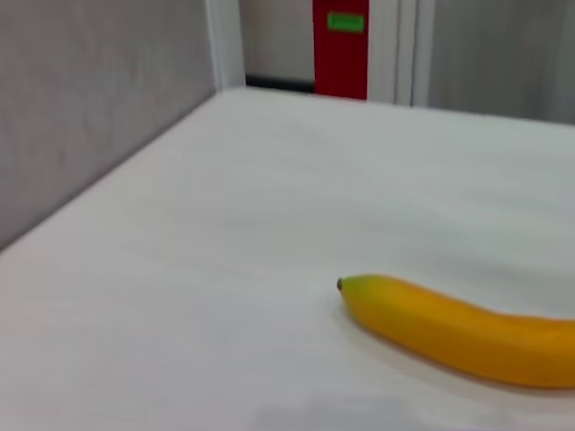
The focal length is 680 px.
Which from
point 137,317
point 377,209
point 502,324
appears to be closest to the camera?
point 502,324

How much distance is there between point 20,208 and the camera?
1.854ft

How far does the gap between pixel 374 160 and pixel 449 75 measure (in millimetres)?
914

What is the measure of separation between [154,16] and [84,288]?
1.004 ft

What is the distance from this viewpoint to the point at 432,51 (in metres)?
1.395

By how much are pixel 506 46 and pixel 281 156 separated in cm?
113.2

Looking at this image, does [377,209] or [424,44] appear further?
[424,44]

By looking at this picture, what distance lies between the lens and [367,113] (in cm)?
72.9

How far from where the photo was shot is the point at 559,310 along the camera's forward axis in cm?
44.9

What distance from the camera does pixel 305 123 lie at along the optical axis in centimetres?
71.7

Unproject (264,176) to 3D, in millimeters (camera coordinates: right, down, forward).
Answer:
(-22, -36, 627)

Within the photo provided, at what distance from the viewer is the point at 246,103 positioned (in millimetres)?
773

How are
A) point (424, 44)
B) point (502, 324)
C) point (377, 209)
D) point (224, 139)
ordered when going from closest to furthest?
point (502, 324)
point (377, 209)
point (224, 139)
point (424, 44)

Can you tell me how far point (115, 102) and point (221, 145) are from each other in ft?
0.364

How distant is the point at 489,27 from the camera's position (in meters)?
1.528

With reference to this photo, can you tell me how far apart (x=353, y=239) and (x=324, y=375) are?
149 mm

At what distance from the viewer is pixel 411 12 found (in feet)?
4.492

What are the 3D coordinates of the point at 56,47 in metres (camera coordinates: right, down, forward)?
(-0.192, -0.140, 0.569)

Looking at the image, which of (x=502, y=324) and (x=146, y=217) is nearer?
(x=502, y=324)

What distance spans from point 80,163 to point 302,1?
65.90 inches

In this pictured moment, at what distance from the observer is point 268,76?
7.782 ft

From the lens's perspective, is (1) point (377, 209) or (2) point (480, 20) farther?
(2) point (480, 20)

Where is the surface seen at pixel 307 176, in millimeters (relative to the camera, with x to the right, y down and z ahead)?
(18, -35, 621)
